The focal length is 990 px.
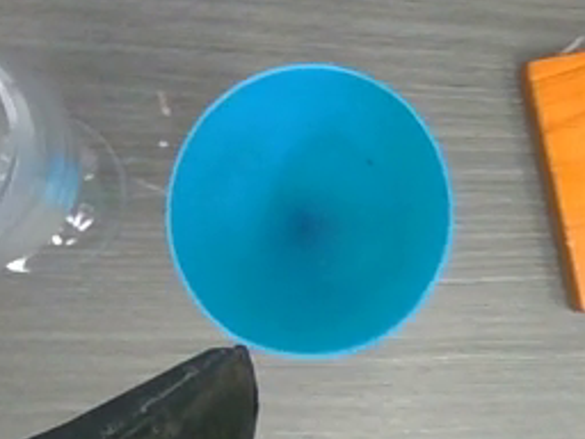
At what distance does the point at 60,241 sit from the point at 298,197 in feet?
0.368

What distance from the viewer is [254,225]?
0.390m

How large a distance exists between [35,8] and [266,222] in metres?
0.144

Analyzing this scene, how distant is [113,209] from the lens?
1.493 ft

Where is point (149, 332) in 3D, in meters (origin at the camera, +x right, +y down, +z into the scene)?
(-0.058, 0.049, 0.453)

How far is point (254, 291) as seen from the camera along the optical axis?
0.350 meters

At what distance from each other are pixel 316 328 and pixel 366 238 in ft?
0.237

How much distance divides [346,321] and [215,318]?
0.152 feet

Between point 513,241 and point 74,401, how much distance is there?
0.203 m

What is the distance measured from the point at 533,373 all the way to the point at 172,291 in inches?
6.60

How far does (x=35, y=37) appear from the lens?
1.501ft

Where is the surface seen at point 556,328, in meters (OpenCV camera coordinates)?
(0.125, 0.052, 0.460)

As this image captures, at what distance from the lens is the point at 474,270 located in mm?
460

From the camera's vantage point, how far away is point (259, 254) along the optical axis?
38.9 cm

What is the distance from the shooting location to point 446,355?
457mm

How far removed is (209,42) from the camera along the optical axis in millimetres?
460

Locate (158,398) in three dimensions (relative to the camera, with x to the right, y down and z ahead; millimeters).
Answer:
(-15, 22, 128)

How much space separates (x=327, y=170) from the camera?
0.381 metres
